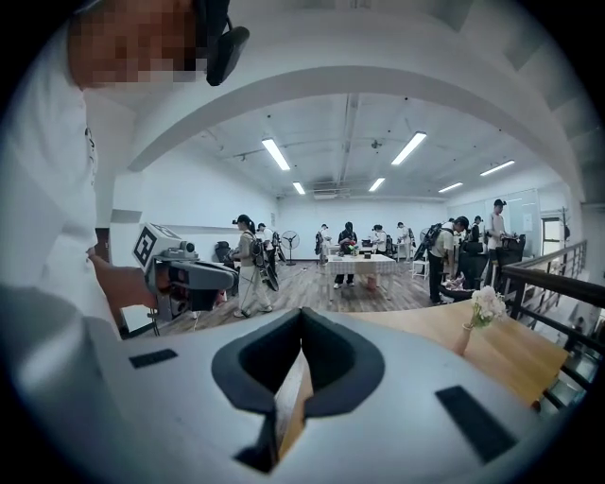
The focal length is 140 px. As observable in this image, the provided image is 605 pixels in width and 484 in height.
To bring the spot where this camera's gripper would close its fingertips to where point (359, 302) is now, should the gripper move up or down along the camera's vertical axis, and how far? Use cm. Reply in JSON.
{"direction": "down", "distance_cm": 105.8}

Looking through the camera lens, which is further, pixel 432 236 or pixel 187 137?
pixel 432 236

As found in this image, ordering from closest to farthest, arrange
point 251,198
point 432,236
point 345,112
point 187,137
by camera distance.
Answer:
point 187,137 → point 432,236 → point 345,112 → point 251,198

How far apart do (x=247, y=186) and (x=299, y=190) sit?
1.748 meters

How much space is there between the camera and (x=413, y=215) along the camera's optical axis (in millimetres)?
5120

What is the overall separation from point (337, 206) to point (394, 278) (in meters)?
3.509

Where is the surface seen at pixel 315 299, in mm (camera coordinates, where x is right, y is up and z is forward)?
(261, -1132, 2600)

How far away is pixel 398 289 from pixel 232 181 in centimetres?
473.0

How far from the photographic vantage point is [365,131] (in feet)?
8.827

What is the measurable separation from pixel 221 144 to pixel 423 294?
16.640ft

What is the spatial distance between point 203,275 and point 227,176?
3.849 metres

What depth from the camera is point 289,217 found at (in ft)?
19.850

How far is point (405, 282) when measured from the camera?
296.2cm

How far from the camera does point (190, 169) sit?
2.136m

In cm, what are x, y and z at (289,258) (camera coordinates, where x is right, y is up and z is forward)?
(-51.3, -80.6, 612.0)

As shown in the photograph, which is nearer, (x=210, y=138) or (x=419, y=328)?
(x=419, y=328)

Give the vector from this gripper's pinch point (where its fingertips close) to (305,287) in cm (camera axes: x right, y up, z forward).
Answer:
(10.5, -106.3, 311.6)

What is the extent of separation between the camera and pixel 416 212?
508.0 cm

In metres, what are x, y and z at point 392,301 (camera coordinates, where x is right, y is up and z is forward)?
(1.630, -1.094, 2.186)

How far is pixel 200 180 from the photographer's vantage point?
241.8 cm

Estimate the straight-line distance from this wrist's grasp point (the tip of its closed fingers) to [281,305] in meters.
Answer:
2.548

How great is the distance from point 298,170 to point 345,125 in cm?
228.4

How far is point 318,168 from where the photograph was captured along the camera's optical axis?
14.044 feet

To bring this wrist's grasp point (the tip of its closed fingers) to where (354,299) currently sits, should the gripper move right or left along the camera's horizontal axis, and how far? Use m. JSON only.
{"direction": "right", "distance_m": 0.999}

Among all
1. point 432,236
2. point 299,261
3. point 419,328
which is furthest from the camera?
point 299,261

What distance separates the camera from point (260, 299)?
6.902 feet
